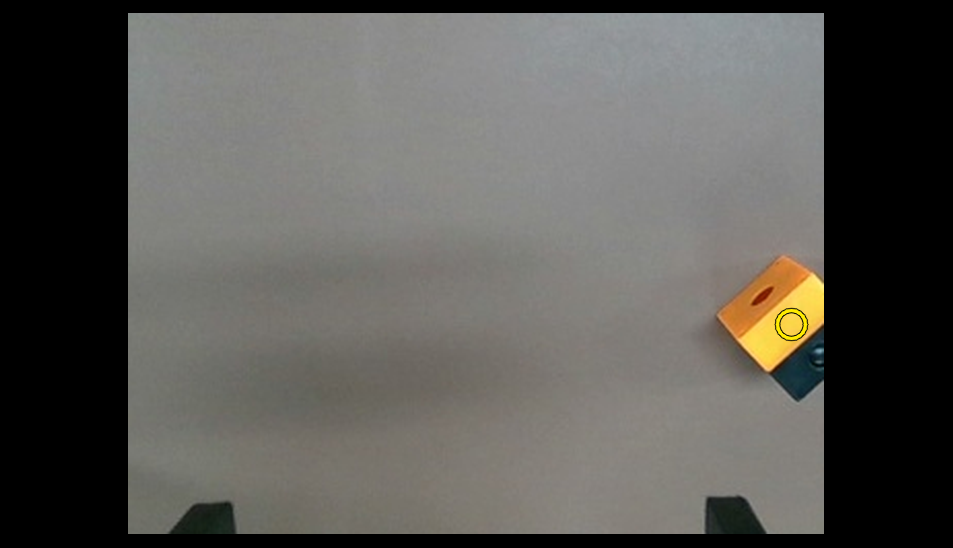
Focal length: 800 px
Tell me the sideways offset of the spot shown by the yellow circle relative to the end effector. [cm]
right by 20.0 cm
